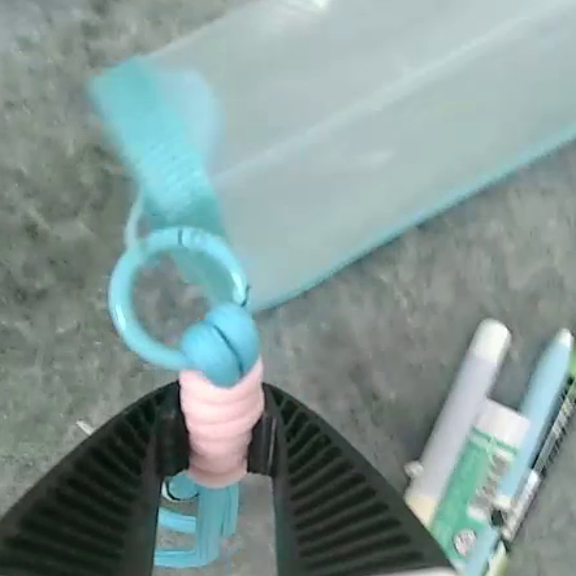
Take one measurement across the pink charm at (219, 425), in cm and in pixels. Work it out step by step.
Real size ≈ 1.4 cm
Opposite edges: (188, 430), (256, 421)
Apparent size = √((256 − 188)² + (430 − 421)²) = 69 px
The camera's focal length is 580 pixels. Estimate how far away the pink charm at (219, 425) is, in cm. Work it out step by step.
Distance = focal length × real size / apparent size = 580 × 1.4 / 69 = 11.8 cm
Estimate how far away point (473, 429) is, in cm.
22.5
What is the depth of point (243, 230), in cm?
21.4
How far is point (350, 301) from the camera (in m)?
0.22
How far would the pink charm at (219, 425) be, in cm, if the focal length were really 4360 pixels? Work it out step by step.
Distance = focal length × real size / apparent size = 4360 × 1.4 / 69 = 88.5 cm
